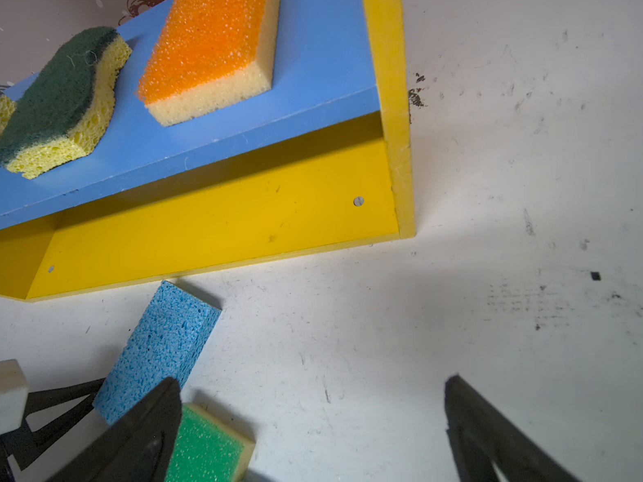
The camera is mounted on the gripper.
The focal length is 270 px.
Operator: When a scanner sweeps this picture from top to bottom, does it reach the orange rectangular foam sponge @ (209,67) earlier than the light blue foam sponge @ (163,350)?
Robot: yes
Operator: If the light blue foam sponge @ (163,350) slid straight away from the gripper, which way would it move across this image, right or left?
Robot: left
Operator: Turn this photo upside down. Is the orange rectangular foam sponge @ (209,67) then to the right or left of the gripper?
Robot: right
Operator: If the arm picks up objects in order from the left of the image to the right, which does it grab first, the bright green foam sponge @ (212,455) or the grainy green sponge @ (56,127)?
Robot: the grainy green sponge
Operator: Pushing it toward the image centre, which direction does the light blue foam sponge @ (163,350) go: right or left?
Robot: right
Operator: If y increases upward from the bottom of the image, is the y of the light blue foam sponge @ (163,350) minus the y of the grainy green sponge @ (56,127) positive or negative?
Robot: negative
